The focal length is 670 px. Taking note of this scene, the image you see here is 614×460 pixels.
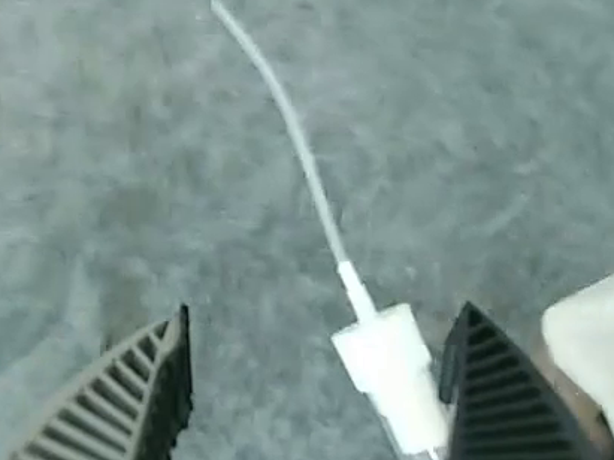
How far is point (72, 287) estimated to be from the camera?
196 millimetres

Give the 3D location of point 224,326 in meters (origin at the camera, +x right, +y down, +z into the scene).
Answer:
(-0.025, 0.029, 0.201)

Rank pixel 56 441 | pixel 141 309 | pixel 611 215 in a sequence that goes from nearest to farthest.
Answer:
pixel 56 441
pixel 141 309
pixel 611 215

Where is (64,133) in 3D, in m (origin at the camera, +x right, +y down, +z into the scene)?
(-0.077, -0.031, 0.212)

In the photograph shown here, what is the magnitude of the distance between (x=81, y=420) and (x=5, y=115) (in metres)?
0.143

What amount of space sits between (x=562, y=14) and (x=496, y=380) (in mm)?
203

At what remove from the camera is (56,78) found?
0.218m

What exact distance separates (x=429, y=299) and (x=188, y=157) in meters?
0.090

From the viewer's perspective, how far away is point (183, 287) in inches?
7.96

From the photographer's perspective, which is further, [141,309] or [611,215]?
[611,215]

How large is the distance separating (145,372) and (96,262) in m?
0.096

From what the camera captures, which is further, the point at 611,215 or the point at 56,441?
the point at 611,215

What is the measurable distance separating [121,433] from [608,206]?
0.662 feet

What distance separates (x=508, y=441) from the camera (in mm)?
95

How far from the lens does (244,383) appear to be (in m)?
0.197

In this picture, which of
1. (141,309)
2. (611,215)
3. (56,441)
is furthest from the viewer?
(611,215)

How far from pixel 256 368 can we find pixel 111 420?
100mm

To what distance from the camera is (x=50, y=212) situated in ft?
0.665

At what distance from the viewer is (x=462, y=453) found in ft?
0.307

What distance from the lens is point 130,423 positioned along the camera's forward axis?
0.100m

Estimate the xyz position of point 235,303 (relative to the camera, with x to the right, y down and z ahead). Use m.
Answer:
(-0.022, 0.023, 0.204)

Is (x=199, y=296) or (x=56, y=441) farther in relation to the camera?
(x=199, y=296)

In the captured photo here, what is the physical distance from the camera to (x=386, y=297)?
0.212 metres
